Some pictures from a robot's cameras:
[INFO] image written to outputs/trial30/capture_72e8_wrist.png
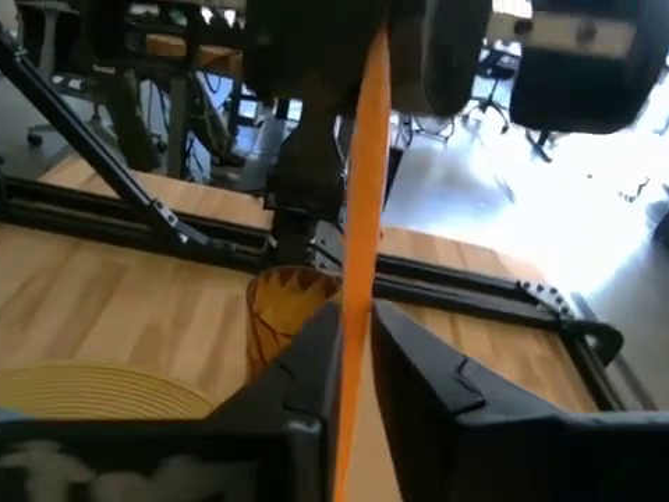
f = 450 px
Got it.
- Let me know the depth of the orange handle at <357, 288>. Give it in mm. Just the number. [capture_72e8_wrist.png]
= 109
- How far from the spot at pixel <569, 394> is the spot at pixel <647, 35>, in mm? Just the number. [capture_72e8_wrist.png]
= 460
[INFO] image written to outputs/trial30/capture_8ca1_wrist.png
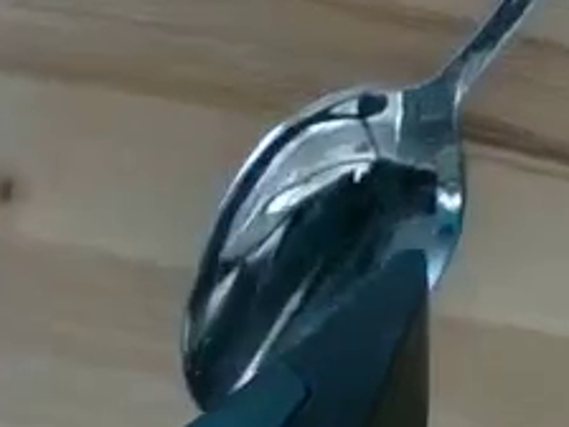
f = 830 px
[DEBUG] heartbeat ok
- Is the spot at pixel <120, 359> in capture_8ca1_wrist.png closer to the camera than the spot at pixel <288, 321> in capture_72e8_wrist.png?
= yes
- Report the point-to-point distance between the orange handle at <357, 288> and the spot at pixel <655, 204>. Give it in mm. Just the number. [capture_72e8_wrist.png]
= 4260
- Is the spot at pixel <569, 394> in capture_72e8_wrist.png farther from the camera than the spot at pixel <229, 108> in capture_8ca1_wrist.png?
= yes
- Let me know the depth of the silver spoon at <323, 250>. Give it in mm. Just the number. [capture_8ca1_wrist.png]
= 152
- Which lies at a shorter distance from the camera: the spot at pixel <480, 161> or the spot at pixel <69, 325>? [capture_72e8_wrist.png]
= spot at pixel <69, 325>
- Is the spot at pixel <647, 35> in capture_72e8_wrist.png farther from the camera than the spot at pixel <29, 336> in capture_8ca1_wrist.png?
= no
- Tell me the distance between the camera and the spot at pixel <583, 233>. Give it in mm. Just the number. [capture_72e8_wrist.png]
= 3010
